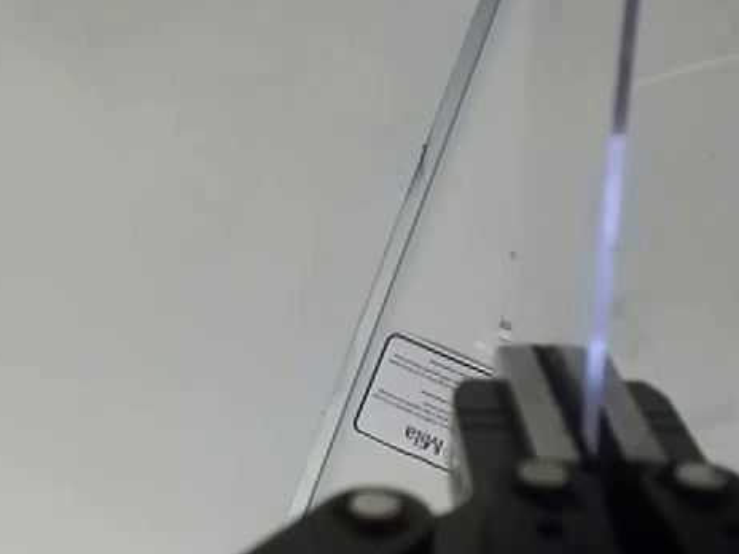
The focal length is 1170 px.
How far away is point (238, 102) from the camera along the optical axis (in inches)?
60.29

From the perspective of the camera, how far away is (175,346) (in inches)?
62.12

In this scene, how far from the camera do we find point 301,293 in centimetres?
153.0

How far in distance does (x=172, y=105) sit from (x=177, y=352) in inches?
13.06

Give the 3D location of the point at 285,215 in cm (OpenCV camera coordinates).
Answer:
(-11.0, -8.0, 152.9)

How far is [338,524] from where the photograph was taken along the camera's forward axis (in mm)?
116

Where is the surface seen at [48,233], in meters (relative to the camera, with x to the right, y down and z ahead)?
(-0.444, -0.060, 1.602)

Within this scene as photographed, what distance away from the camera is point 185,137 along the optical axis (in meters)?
1.55

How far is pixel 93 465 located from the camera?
1620 mm

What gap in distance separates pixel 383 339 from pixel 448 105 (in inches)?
12.03

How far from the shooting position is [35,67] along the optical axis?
62.20 inches

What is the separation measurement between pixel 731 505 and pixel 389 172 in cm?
137.6

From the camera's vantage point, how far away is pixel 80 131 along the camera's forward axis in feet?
5.18

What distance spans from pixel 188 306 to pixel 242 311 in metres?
0.08

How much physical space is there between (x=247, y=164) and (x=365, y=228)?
7.07 inches

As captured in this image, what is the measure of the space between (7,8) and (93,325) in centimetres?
44.6

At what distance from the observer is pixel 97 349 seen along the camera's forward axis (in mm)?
1603

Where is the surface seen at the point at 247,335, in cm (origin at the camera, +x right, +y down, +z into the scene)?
(-16.3, 7.8, 155.3)
